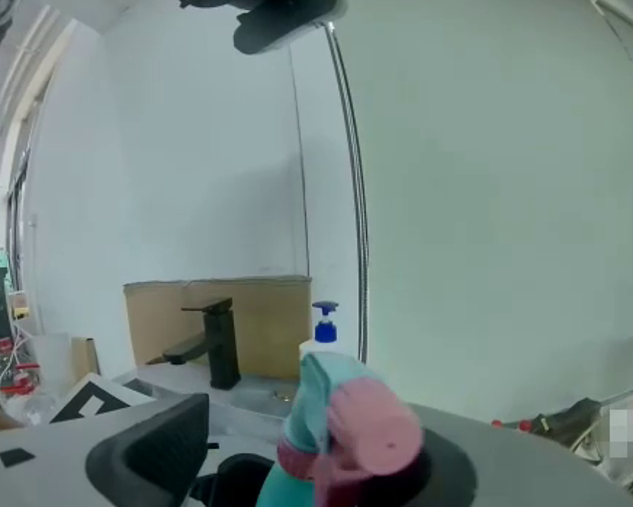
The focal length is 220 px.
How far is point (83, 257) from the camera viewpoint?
62.4 cm

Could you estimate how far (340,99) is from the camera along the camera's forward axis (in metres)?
0.42

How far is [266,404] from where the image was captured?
0.30 m

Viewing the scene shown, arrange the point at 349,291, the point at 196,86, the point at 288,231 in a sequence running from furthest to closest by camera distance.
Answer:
1. the point at 196,86
2. the point at 288,231
3. the point at 349,291

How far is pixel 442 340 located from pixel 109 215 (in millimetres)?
1141

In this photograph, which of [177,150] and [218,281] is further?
[177,150]

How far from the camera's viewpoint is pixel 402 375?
0.57 m

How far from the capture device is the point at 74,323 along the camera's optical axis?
0.65m

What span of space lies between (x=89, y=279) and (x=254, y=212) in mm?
805

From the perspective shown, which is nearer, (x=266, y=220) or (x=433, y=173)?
(x=266, y=220)

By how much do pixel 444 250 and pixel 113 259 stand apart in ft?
3.38

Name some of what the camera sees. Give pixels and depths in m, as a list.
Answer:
- black faucet (209, 342): 0.318 m

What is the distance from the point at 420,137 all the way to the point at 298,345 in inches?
24.57

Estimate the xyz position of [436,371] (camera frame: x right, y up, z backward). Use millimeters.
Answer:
(354, -322, -553)

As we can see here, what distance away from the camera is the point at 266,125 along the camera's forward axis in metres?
0.47

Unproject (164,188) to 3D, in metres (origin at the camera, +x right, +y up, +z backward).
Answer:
(-0.415, 0.197, -0.527)

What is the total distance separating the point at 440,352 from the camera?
55.4 centimetres

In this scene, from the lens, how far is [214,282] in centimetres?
45.9
